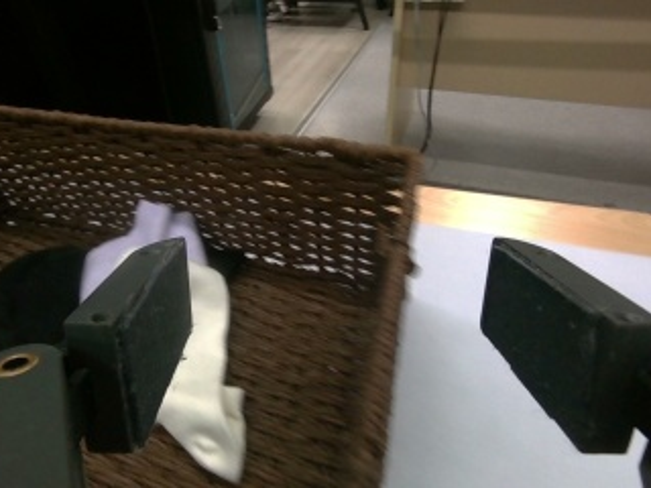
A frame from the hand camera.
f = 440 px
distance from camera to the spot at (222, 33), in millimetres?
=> 1574 millimetres
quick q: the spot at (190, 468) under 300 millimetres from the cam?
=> yes
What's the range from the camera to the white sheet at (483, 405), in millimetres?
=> 266 millimetres
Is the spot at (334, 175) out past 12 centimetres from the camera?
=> yes
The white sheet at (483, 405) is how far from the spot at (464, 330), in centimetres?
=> 5.5 centimetres
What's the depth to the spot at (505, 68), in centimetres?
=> 135.3 centimetres
